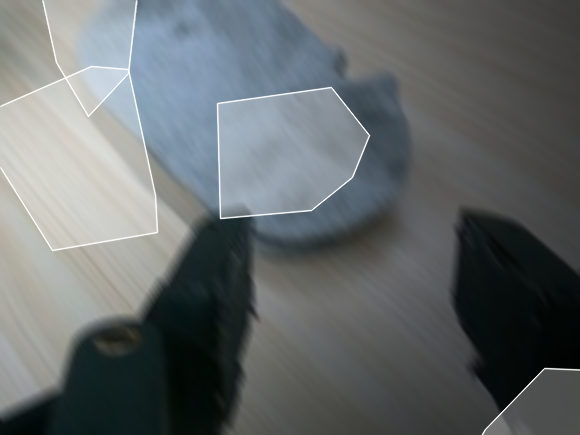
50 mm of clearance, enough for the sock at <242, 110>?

no

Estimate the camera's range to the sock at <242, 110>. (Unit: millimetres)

That's 203 mm.

